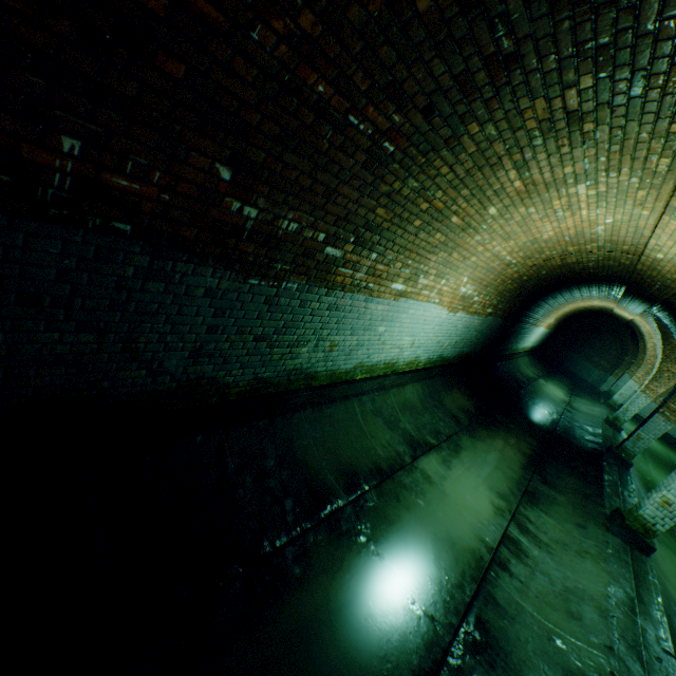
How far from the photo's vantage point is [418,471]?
18.8 ft

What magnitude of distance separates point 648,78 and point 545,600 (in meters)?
5.54

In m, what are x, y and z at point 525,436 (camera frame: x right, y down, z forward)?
(5.36, 2.82, 9.66)

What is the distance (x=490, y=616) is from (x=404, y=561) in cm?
107

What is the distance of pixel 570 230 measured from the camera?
5.49m

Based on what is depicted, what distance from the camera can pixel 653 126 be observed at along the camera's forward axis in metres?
2.63

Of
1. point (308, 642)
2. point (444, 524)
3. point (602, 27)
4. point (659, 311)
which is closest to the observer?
point (602, 27)

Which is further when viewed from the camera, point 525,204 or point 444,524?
point 444,524

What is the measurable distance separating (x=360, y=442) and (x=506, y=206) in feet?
12.7

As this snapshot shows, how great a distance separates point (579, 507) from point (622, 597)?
235cm

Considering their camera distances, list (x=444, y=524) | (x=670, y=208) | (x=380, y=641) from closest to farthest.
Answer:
(x=380, y=641) → (x=670, y=208) → (x=444, y=524)

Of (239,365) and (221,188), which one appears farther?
(239,365)

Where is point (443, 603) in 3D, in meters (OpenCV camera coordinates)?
(1.19, 3.00, 3.82)

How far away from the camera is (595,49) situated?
2.03 m

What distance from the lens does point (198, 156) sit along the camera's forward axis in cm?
203

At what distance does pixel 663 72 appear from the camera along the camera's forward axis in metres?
2.11

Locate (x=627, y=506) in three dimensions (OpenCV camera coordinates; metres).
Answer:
(6.58, 3.82, 7.67)

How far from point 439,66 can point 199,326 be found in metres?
2.56

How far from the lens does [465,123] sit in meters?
2.66

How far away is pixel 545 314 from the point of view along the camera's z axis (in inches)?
600

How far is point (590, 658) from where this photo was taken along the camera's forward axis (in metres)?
3.66

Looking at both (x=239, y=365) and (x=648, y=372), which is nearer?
(x=239, y=365)

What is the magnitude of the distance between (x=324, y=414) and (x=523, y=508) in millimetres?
4173
